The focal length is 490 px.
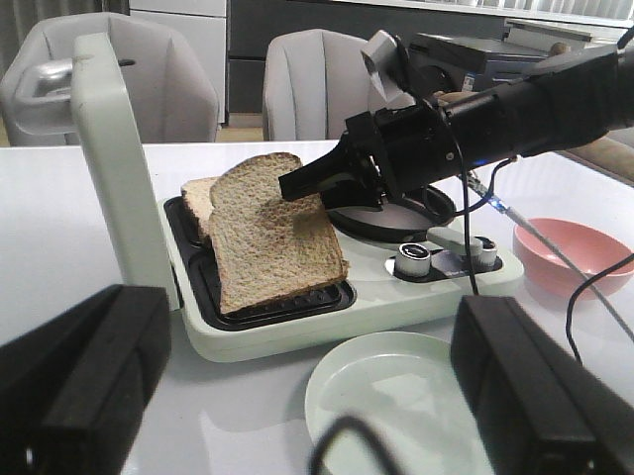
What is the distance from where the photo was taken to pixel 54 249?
1.808ft

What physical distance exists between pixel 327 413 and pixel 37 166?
23.85 inches

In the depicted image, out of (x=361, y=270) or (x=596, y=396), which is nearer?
(x=596, y=396)

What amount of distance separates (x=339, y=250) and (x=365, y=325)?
3.02 inches

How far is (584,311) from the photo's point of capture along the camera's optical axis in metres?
0.553

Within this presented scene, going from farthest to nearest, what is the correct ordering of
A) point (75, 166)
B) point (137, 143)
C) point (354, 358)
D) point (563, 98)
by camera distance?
point (75, 166) > point (354, 358) > point (563, 98) > point (137, 143)

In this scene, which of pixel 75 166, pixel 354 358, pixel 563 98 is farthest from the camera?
pixel 75 166

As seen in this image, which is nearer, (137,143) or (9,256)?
(137,143)

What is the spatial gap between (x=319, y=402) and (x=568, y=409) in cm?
32.8

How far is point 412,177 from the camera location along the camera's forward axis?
0.375m

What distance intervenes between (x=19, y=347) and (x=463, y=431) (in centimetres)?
36.6

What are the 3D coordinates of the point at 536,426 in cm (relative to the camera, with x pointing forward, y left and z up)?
(7.6, -3.4, -3.2)

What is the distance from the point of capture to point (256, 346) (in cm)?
38.6

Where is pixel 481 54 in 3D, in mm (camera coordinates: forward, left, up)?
(2069, -690, 683)

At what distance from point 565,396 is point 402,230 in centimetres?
44.1

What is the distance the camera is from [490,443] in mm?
94

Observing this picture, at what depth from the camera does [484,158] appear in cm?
36.3

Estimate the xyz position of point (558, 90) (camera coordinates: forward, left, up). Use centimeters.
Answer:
(34.0, -16.6, 8.7)

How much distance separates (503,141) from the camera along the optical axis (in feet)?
1.160

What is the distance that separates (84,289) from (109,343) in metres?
0.449

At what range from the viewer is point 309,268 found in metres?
0.397

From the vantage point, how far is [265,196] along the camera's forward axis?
1.405 feet

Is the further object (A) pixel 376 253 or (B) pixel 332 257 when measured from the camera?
(A) pixel 376 253
